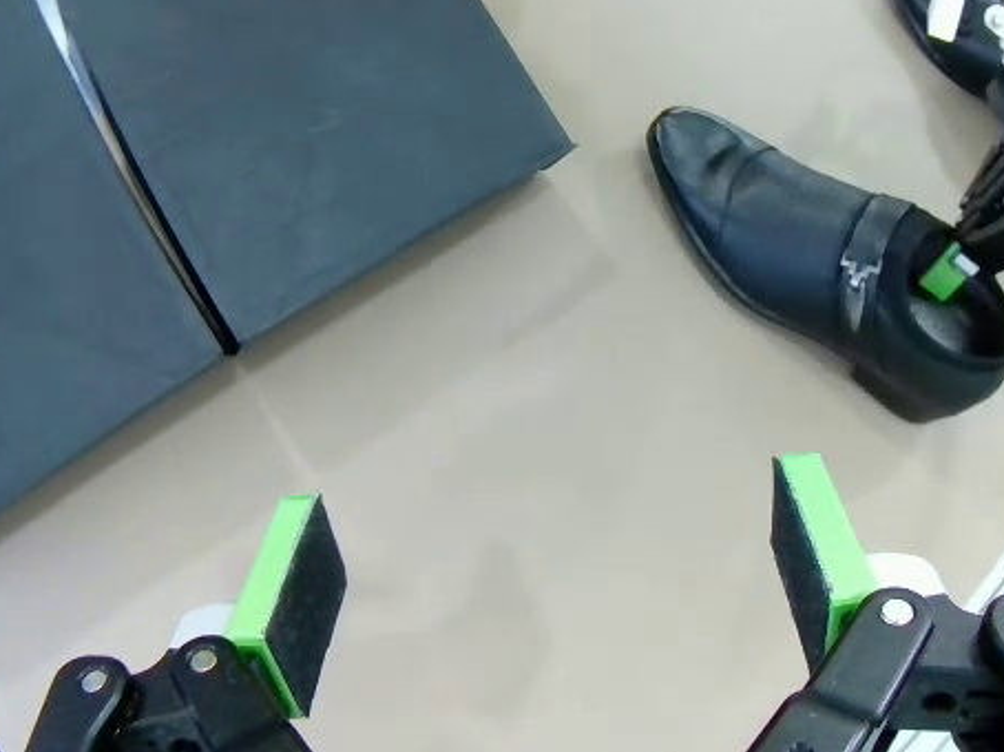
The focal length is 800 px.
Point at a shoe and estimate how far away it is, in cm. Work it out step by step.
Pixel: (828, 257)
Edge pixels: (777, 325), (870, 193)
Size in pixels = √((870 − 777)² + (325 − 193)²) = 161 px
True size ≈ 9.9 cm
Distance = focal length × true size / size in pixels = 800 × 9.9 / 161 = 49.2 cm
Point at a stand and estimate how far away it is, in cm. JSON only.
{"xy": [293, 58], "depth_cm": 40.4}
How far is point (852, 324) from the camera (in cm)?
44.1
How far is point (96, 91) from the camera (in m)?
0.371
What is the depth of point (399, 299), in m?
0.459
